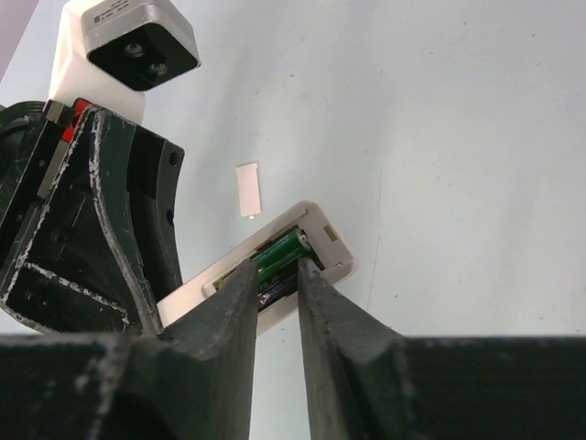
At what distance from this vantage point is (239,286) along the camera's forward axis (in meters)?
0.112

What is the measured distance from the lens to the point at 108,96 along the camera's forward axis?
19.4cm

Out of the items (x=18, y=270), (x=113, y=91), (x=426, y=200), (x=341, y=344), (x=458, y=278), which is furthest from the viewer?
(x=426, y=200)

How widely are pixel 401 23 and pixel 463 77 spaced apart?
0.334 feet

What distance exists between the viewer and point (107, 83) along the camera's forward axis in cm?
19.1

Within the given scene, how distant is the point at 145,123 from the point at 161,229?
37.3 cm

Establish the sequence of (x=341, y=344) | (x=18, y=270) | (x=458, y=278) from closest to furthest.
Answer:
(x=341, y=344), (x=18, y=270), (x=458, y=278)

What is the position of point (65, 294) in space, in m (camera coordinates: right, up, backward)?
(-0.101, -0.033, -0.170)

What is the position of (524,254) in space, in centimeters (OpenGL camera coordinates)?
(20.4, -3.1, -35.4)

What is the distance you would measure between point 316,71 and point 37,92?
456 millimetres

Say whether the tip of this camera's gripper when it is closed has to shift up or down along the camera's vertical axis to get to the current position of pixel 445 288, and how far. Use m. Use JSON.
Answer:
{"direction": "down", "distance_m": 0.045}

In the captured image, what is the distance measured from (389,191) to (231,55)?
0.281 metres

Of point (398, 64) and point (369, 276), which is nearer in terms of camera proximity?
point (369, 276)

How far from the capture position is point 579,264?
0.340 meters

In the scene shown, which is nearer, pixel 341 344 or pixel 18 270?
pixel 341 344

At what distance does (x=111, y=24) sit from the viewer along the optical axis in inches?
6.72

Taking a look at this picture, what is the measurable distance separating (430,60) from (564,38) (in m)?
0.124

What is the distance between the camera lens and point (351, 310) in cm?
9.6

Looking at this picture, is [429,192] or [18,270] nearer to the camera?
[18,270]

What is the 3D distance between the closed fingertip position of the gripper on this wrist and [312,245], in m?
0.018

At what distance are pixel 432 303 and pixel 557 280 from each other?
10.3 centimetres

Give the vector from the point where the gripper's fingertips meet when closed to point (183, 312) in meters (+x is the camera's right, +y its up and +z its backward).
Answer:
(-0.041, -0.022, -0.018)

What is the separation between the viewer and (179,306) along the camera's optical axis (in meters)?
0.168

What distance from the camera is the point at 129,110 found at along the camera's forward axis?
0.208 metres

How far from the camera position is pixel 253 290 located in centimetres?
10.9

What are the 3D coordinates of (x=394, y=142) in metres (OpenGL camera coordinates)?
(0.106, 0.081, -0.417)

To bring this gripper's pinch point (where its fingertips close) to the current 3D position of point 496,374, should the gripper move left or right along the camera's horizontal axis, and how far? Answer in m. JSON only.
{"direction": "right", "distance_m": 0.023}
